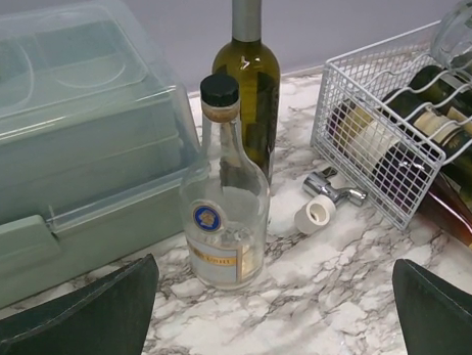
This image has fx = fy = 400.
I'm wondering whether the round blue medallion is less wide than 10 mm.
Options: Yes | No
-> No
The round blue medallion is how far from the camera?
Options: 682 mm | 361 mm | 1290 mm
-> 361 mm
